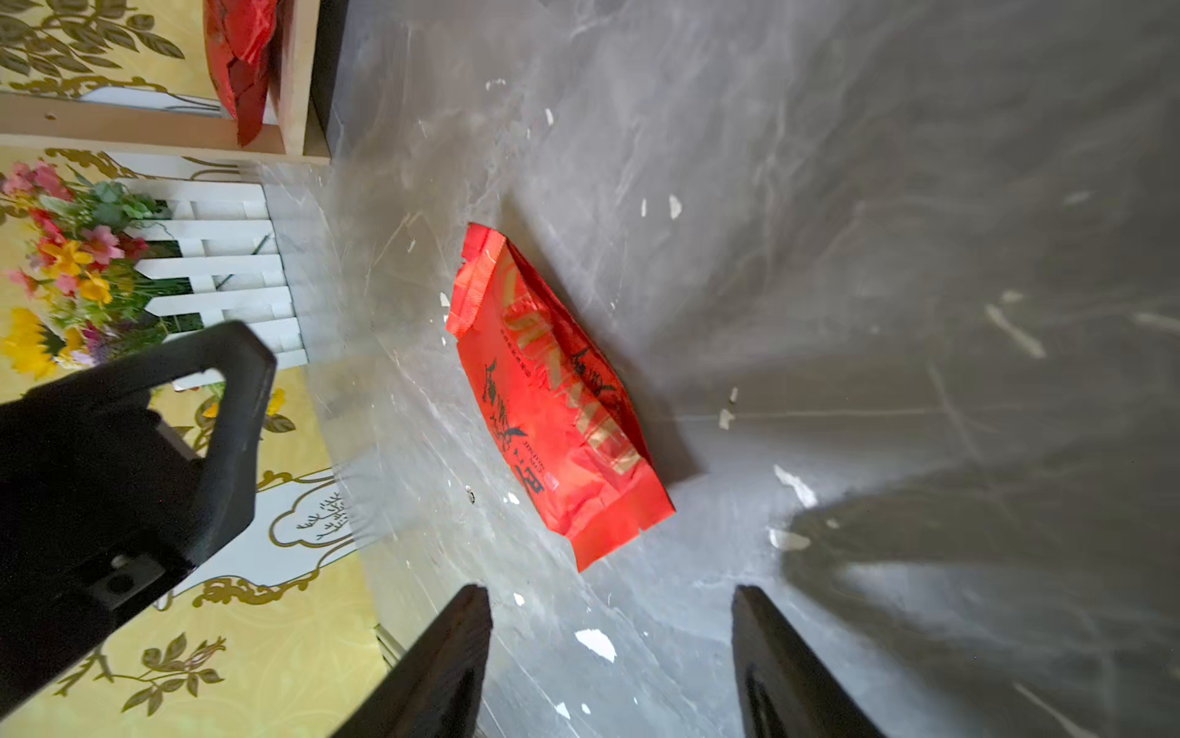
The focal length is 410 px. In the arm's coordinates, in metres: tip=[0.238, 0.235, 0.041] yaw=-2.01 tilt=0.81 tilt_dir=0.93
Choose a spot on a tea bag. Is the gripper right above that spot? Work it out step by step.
Tea bag: at (549, 409)
Going straight down, the gripper lands at: (698, 529)
Gap right in the image ≈ -0.044 m
Gap up in the image ≈ 0.027 m
Image right, in the arm's axes = (cos(yaw), sin(yaw)) = (cos(-2.01), sin(-2.01)) = (-0.425, -0.905)
Image up, in the arm's axes = (-sin(yaw), cos(yaw)) = (0.905, -0.425)
Move = gap right × image right + gap up × image up = -0.044 × (-0.425, -0.905) + 0.027 × (0.905, -0.425) = (0.043, 0.028) m
New position = tip + move = (0.238, 0.235) + (0.043, 0.028) = (0.281, 0.263) m
Length of the move = √(0.043² + 0.028²) = 0.051 m
Lined up (within 0.02 m)? 0.051 ≥ 0.02, so no
